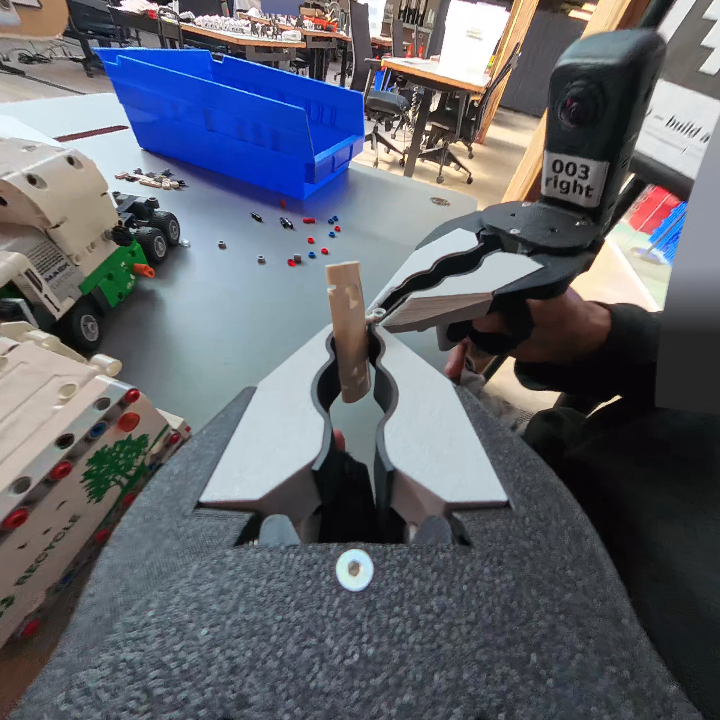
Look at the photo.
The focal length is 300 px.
Let me check the distance from the cream-white panel assembly at <349, 331> to the blue bin at <241, 120>. (Unit: cm) About 40.3 centimetres.
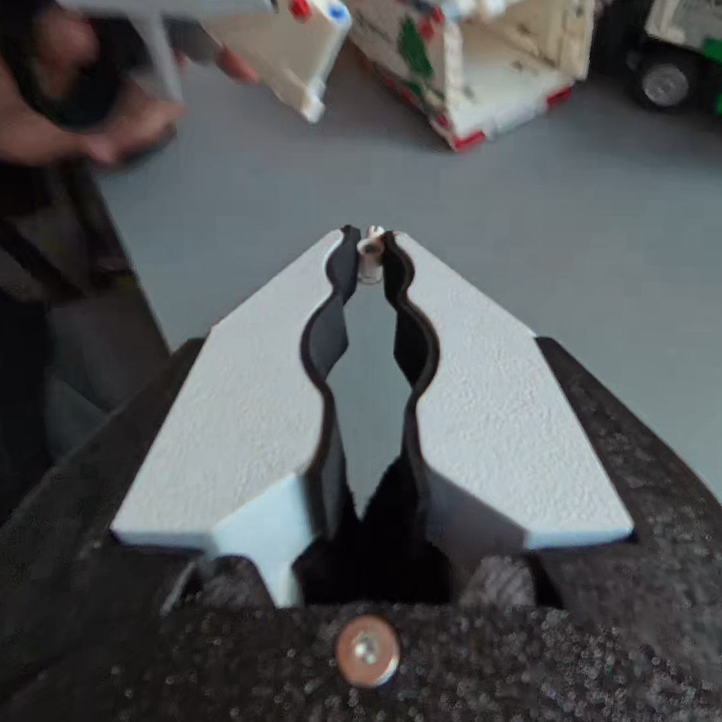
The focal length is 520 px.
Let me check the distance from pixel <225, 275> to the grey table at <630, 307>. (Unit: cm) About 16.6 centimetres.
